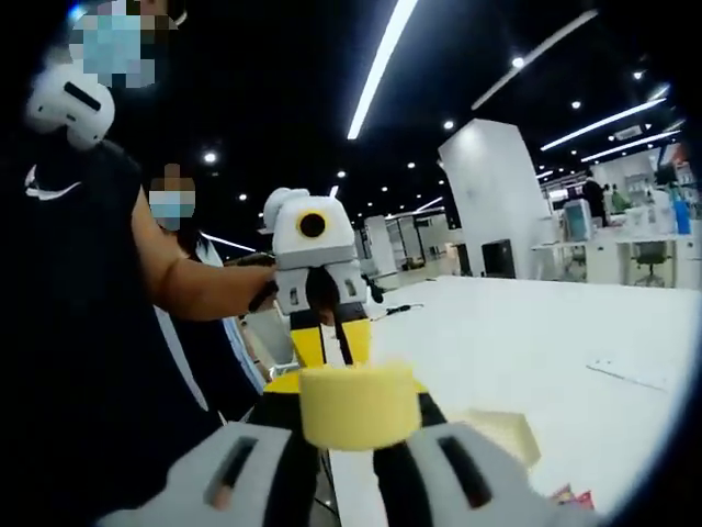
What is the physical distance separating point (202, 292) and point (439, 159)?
429.3 centimetres

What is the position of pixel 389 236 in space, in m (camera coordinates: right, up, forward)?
(1.017, 0.768, 5.292)

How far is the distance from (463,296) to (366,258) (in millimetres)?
4181

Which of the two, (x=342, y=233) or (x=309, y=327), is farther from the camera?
(x=342, y=233)

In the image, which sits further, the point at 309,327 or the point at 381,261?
the point at 381,261

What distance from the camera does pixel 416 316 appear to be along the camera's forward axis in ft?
3.521

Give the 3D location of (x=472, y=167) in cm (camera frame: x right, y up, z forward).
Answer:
(175.2, 142.1, 264.5)

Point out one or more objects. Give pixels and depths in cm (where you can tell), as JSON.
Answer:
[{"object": "packets", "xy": [570, 500]}, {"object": "container", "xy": [499, 434], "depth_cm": 25.4}]

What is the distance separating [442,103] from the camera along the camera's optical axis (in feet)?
7.091

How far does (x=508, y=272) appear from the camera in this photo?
2340 millimetres

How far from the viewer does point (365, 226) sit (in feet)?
17.439

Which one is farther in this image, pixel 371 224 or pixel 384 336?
pixel 371 224

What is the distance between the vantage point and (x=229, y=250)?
15.617 ft

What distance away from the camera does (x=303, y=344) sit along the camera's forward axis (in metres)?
0.147

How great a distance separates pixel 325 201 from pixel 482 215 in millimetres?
3243

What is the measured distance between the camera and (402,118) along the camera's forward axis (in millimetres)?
2485

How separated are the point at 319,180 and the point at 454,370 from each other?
4.000 m

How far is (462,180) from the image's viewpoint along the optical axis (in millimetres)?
2926
